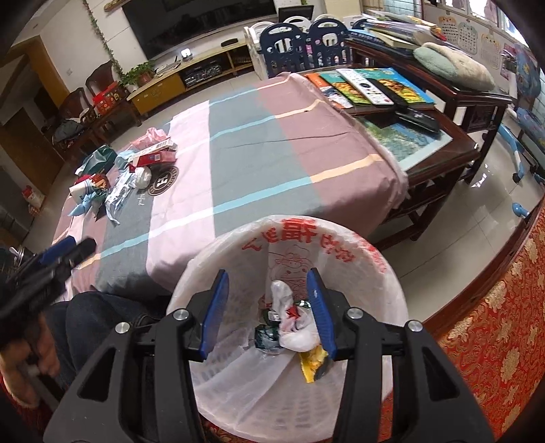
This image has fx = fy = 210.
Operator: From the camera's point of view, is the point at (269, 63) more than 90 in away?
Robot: No
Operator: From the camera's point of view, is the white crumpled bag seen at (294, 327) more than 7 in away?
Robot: Yes
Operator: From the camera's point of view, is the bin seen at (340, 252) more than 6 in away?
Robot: Yes
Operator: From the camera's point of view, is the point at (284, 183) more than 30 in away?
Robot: No
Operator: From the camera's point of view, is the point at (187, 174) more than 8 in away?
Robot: Yes
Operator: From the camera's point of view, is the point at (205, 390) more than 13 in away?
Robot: No
